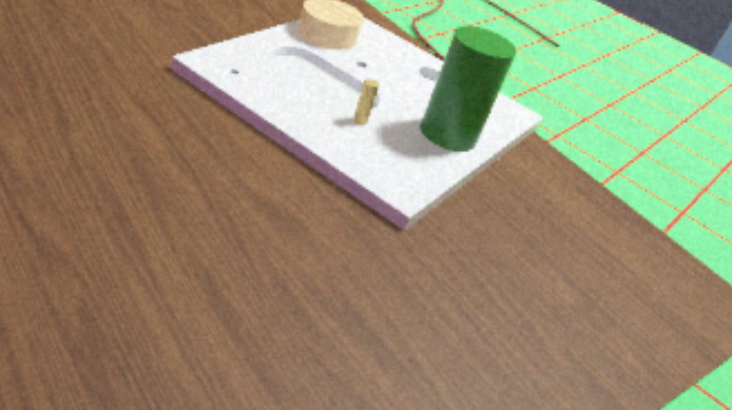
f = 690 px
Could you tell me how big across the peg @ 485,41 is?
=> 3.9 cm
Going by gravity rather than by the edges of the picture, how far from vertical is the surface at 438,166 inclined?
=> 90 deg
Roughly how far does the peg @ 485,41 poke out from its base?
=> 6.8 cm
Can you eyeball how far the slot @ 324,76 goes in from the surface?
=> 0.7 cm
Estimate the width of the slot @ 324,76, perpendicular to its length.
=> 3.9 cm
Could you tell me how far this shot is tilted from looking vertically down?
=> 53 deg
